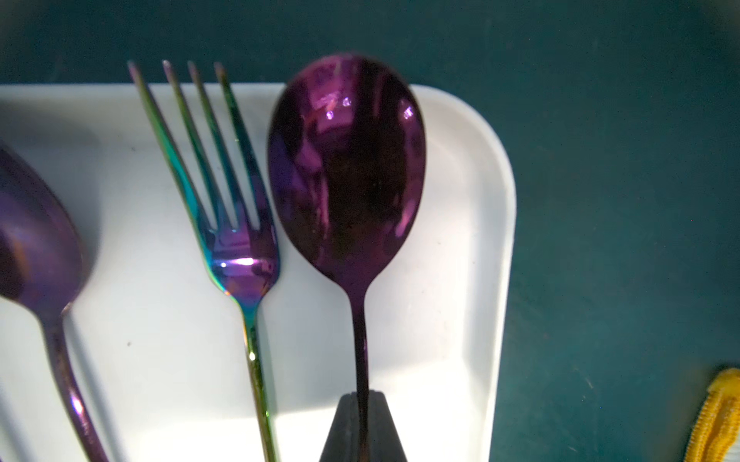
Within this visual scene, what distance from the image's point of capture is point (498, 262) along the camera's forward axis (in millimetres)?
92

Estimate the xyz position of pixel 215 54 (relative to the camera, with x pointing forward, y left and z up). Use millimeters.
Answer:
(75, 44, 50)

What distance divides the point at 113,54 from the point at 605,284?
0.633ft

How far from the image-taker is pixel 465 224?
93 millimetres

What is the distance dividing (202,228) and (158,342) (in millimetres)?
45

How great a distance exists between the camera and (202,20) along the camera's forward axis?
72 millimetres

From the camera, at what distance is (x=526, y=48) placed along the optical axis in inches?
3.36

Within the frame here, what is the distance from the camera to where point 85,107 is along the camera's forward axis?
2.88 inches

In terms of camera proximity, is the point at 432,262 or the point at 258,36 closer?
the point at 258,36

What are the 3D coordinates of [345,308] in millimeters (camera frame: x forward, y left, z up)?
(98, 8, -25)

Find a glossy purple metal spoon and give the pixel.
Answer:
[345,179]

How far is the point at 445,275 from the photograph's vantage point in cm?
9.8

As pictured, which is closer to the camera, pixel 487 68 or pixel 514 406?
pixel 487 68

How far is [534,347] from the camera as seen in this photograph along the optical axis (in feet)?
0.39

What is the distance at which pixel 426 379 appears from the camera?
4.39 inches

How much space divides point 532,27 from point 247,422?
6.74 inches

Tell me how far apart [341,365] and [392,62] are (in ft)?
0.34

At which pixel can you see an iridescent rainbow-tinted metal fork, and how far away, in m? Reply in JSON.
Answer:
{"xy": [239, 260], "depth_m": 0.083}
